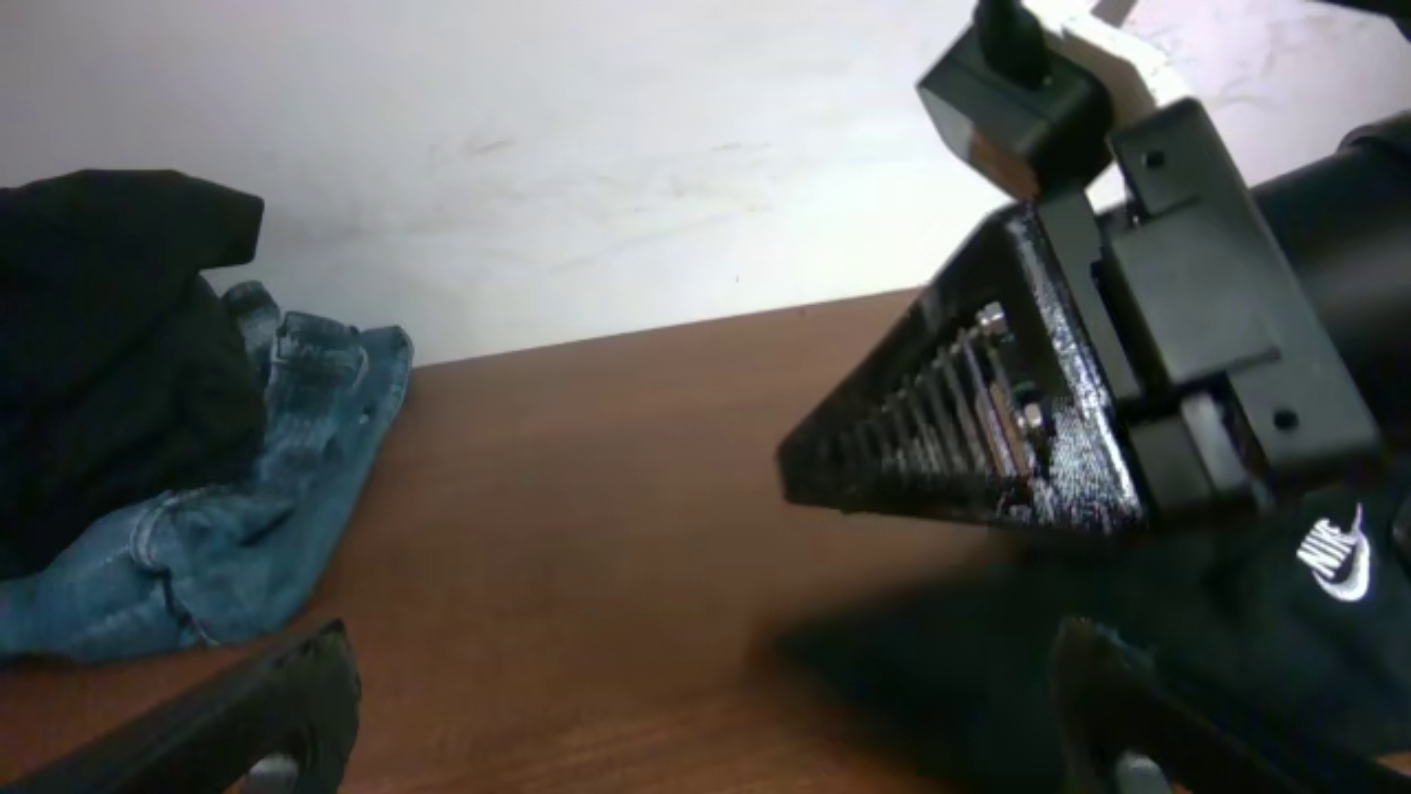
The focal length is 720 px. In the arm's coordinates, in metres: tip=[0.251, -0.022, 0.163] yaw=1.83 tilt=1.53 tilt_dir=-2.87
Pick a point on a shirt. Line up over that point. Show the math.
Shirt: pixel (1323, 629)
Spot straight below the gripper: below the image
Error right in the image ≈ 0.241 m
Error up in the image ≈ 0.146 m
Image right, in the arm's axes = (cos(yaw), sin(yaw)) = (cos(1.83), sin(1.83)) = (-0.256, 0.967)
Image up, in the arm's axes = (-sin(yaw), cos(yaw)) = (-0.967, -0.256)
Move = error right × image right + error up × image up = 0.241 × (-0.256, 0.967) + 0.146 × (-0.967, -0.256) = (-0.203, 0.196) m
Target = tip + move = (0.251, -0.022) + (-0.203, 0.196) = (0.048, 0.174) m
Length of the move = √((-0.203)² + 0.196²) = 0.282 m
Lined up to begin with (within 0.02 m)? 0.282 ≥ 0.02, so no
